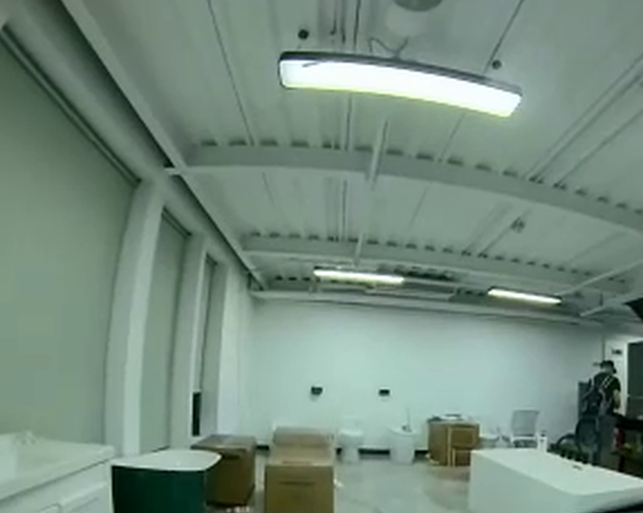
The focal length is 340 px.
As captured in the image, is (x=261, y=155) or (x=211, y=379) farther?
(x=211, y=379)

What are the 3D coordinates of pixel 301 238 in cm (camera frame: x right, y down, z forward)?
(-24.9, -22.3, 434.1)

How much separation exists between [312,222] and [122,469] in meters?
3.067

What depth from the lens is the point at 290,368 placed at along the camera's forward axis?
4787 millimetres

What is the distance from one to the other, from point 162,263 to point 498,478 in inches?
133.75

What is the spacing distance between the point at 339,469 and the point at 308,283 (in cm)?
275.2

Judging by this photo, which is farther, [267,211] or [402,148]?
[267,211]

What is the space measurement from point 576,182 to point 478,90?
63.98 inches

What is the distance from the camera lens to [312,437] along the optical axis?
9.109 feet

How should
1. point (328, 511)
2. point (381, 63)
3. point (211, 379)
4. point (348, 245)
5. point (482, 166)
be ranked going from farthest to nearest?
point (348, 245) > point (211, 379) > point (482, 166) > point (328, 511) > point (381, 63)

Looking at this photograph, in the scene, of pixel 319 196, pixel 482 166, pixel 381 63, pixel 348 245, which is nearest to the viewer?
pixel 381 63

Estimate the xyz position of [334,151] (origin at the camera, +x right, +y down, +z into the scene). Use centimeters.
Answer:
(9.3, -82.2, 274.5)

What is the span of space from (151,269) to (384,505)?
2853 mm

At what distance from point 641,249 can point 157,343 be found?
5219 mm

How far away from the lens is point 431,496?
261.1cm

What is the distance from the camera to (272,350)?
16.108 ft

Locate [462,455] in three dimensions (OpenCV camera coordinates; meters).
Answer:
(1.826, 2.510, 3.562)

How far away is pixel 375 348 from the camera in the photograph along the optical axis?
4.805 m

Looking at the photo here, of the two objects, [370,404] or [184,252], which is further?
[370,404]

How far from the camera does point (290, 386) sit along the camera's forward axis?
184.61 inches

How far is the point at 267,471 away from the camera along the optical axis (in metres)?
2.268

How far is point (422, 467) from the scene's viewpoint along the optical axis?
376.7 centimetres

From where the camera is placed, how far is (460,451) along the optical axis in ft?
11.783
